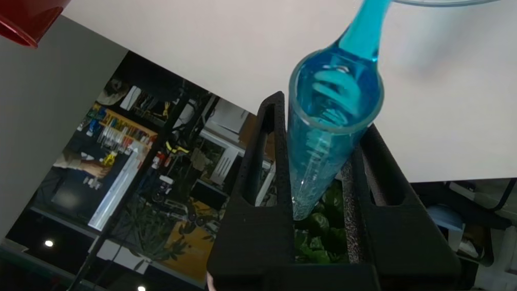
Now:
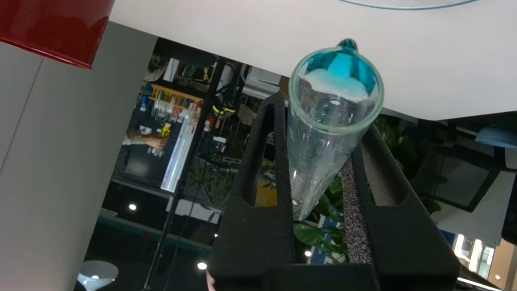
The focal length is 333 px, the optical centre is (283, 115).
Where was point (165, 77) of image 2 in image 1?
[122, 105]
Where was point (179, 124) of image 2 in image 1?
[125, 156]
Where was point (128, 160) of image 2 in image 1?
[58, 188]
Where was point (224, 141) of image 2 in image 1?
[170, 182]
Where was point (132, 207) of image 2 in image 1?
[49, 243]
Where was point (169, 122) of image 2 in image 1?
[115, 151]
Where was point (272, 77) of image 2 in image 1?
[234, 123]
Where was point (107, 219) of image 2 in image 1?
[13, 254]
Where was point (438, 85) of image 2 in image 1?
[410, 140]
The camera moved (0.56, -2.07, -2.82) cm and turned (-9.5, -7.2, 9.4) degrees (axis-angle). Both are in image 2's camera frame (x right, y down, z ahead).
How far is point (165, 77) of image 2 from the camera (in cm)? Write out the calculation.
In image 1: (122, 105)
Lens distortion: small
Without the rotation = (122, 105) rotated by (9.5, 7.2, -9.4) degrees = (165, 73)
Parallax in y = 73 - 77 = -4 px, too small to triangulate
Depth ~ 229.4 cm
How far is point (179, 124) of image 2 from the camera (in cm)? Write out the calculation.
In image 1: (125, 156)
Lens distortion: small
Without the rotation = (125, 156) rotated by (9.5, 7.2, -9.4) degrees = (179, 121)
Parallax in y = 121 - 124 = -3 px, too small to triangulate
Depth ~ 239.3 cm
